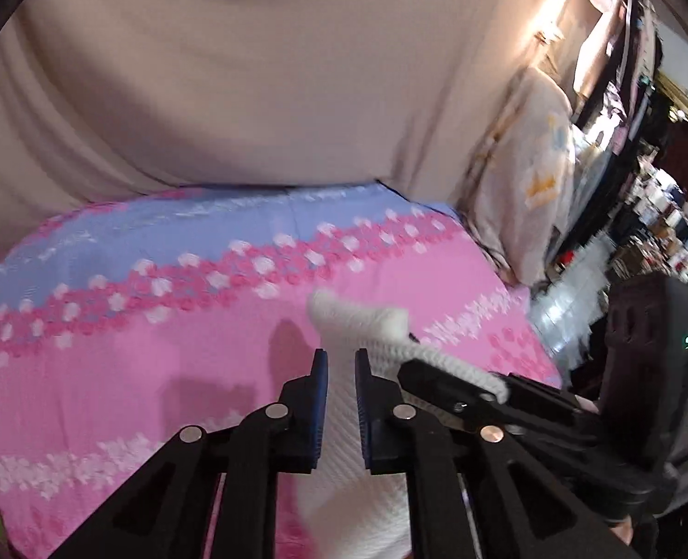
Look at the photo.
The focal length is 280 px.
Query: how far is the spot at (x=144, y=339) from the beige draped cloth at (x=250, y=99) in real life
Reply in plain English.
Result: About 415 millimetres apart.
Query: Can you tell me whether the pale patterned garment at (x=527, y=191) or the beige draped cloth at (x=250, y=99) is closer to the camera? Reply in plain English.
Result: It looks like the beige draped cloth is nearer.
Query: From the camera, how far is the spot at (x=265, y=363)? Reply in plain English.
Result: I'd say 386 millimetres.
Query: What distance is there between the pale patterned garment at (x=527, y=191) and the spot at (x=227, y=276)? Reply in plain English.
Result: It comes to 721 millimetres.
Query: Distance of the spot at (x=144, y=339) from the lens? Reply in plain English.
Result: Roughly 343 millimetres from the viewpoint.
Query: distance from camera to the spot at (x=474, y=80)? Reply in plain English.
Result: Roughly 465 millimetres.
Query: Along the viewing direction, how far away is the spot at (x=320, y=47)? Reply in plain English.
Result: 344 millimetres from the camera.
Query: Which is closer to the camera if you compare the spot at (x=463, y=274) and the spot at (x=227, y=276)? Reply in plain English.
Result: The spot at (x=227, y=276) is in front.
